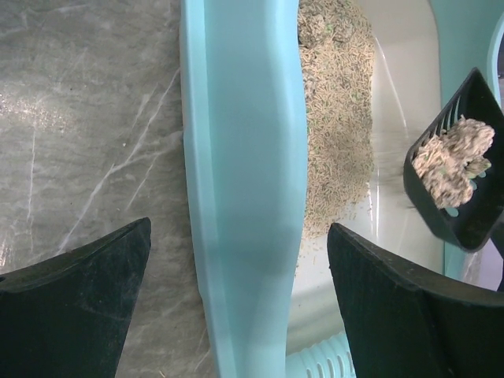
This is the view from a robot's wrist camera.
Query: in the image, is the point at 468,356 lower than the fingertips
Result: Yes.
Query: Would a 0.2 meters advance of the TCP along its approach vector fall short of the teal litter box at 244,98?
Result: No.
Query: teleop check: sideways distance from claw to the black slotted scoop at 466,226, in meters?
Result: 0.180 meters right.
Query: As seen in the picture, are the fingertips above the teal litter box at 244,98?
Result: No.
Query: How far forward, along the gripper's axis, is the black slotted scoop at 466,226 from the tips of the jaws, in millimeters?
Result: 56 millimeters.
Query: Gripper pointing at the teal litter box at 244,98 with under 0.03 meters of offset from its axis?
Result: Yes.
